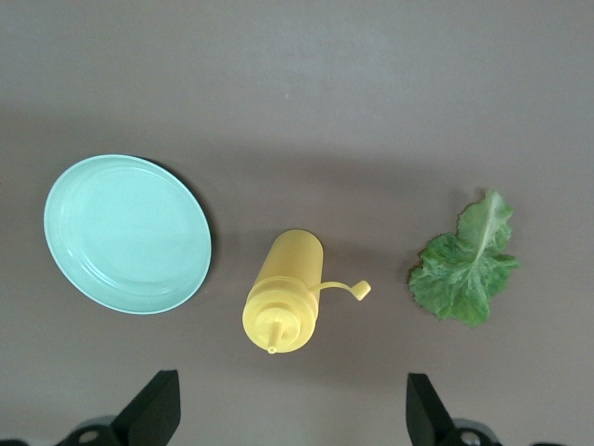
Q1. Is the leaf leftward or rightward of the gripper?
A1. Right

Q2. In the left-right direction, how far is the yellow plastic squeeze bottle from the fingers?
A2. Left: 2.1 cm

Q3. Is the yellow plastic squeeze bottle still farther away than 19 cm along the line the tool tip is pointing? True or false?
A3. False

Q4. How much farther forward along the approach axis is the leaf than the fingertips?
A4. ~29.2 cm

